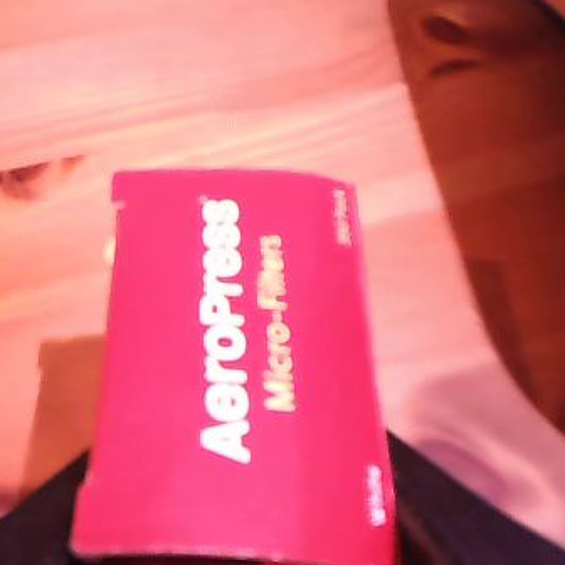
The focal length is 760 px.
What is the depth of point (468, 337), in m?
0.193
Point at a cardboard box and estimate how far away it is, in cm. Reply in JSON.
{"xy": [234, 513], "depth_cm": 9.0}
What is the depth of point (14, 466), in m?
0.172
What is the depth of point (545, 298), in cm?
20.0
